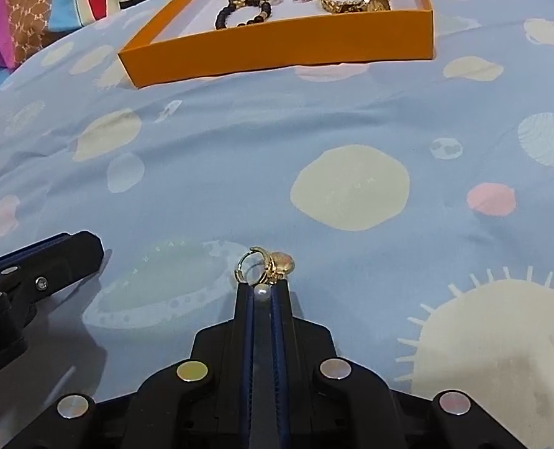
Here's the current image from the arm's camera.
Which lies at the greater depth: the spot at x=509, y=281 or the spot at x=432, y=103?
the spot at x=432, y=103
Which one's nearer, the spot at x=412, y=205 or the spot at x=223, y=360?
the spot at x=223, y=360
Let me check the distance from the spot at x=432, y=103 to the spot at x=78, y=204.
19.5 cm
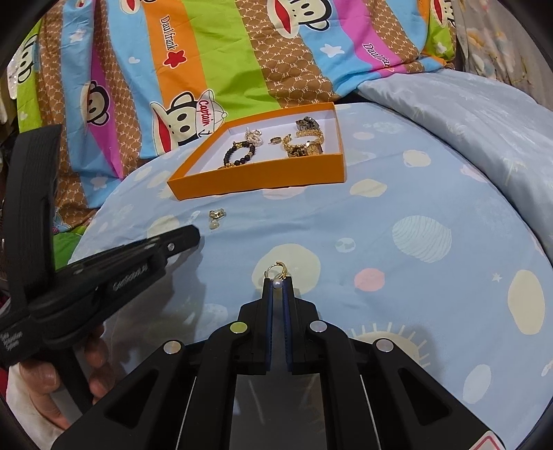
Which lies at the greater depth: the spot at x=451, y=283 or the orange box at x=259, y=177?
the orange box at x=259, y=177
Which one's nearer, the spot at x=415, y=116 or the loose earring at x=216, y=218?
the loose earring at x=216, y=218
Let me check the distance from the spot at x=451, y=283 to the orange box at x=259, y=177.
19.2 cm
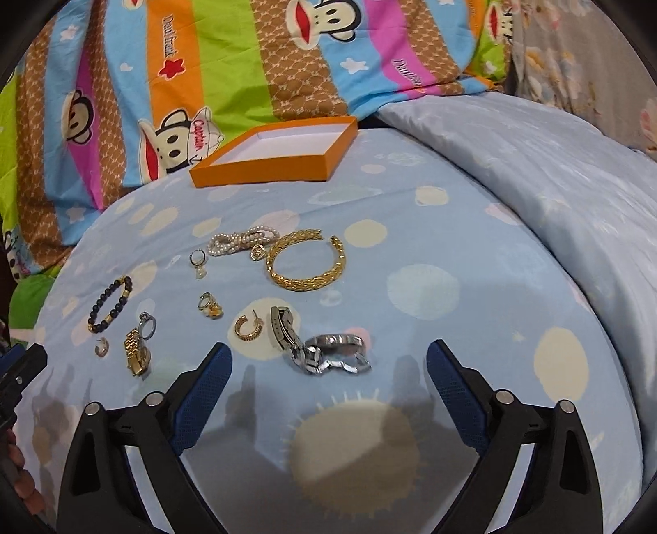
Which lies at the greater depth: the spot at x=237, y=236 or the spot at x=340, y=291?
the spot at x=237, y=236
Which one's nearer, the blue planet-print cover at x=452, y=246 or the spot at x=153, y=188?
the blue planet-print cover at x=452, y=246
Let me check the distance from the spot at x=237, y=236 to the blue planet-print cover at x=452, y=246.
17.7 cm
